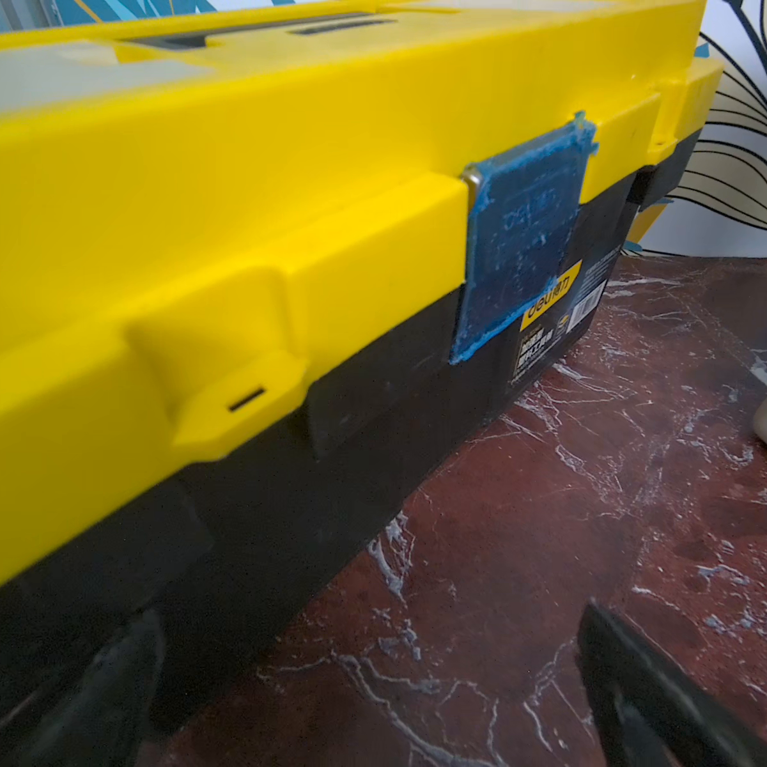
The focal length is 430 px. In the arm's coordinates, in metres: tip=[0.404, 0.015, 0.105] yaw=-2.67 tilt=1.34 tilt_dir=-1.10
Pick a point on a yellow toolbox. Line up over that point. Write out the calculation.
Yellow toolbox: at (123, 248)
Spot straight below the gripper: (366, 741)
Offset right in the image ≈ -0.037 m
Offset up in the image ≈ 0.021 m
Image right, in the arm's axes = (cos(yaw), sin(yaw)) = (cos(-2.67), sin(-2.67)) = (-0.891, -0.454)
Image up, in the arm's axes = (-sin(yaw), cos(yaw)) = (0.454, -0.891)
Move = offset right × image right + offset up × image up = -0.037 × (-0.891, -0.454) + 0.021 × (0.454, -0.891) = (0.043, -0.002) m
Target = tip + move = (0.404, 0.015) + (0.043, -0.002) = (0.447, 0.013) m
Length of the move = √(0.043² + (-0.002)²) = 0.043 m
Lined up to begin with (within 0.02 m)? 0.043 ≥ 0.02, so no
